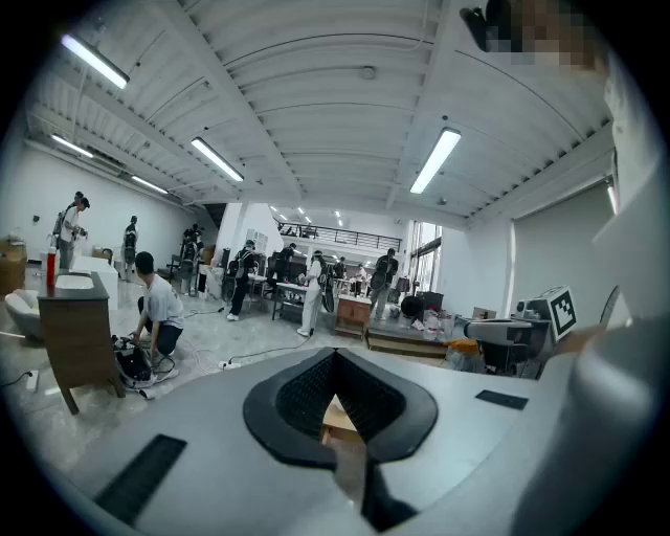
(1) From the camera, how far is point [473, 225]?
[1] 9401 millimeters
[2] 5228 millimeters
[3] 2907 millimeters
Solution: [3] 2907 millimeters
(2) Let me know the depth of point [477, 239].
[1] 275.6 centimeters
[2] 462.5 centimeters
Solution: [1] 275.6 centimeters
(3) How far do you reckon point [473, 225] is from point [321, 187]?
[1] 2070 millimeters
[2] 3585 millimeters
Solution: [2] 3585 millimeters
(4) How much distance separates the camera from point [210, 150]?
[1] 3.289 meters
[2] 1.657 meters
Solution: [2] 1.657 meters
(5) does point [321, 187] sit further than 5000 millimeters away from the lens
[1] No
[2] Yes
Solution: [1] No
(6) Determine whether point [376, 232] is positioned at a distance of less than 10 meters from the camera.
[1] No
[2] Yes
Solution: [2] Yes
